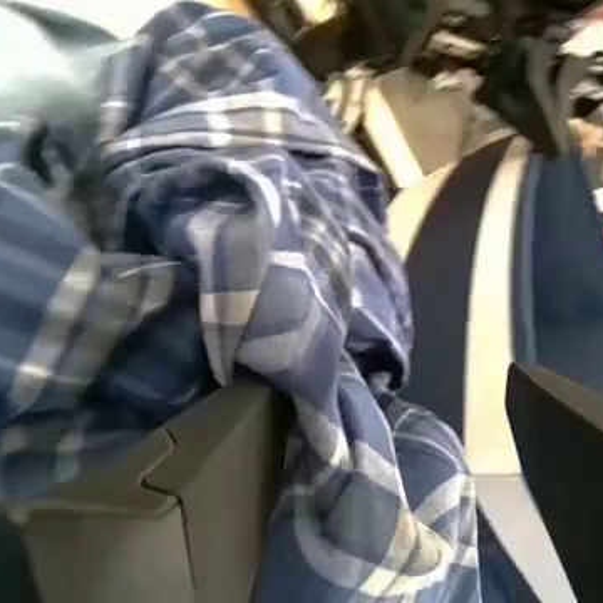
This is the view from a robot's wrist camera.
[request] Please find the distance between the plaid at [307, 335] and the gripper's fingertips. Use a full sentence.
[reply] Right now, the plaid at [307, 335] is 2.8 centimetres from the gripper tips.
